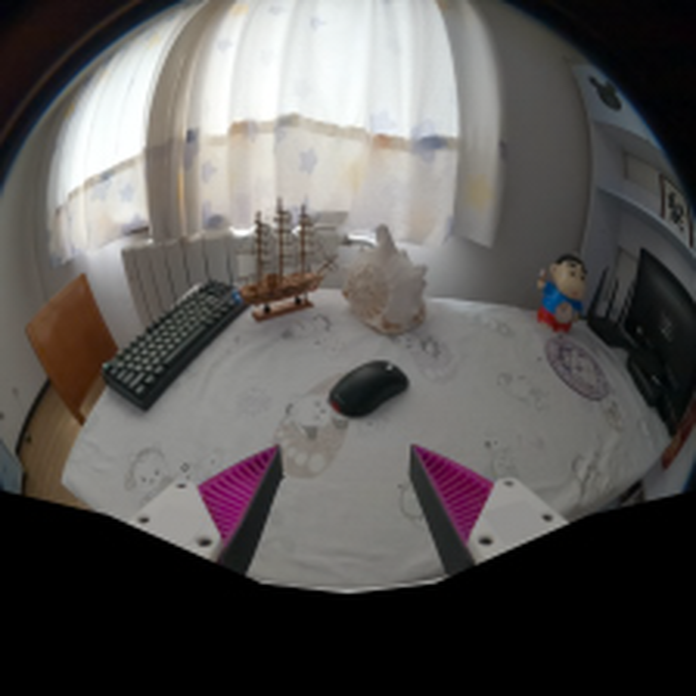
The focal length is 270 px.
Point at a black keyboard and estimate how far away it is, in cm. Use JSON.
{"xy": [172, 343], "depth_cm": 39.5}
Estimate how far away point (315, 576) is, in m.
0.189
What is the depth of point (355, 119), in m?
0.577
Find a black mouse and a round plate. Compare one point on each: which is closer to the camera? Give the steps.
Black mouse: pixel (368, 386), depth ≈ 37.0 cm
Round plate: pixel (579, 365), depth ≈ 48.1 cm
Depths: 37.0 < 48.1
Closer: black mouse
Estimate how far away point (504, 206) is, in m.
0.702
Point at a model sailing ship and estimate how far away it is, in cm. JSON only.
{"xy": [287, 262], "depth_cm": 49.6}
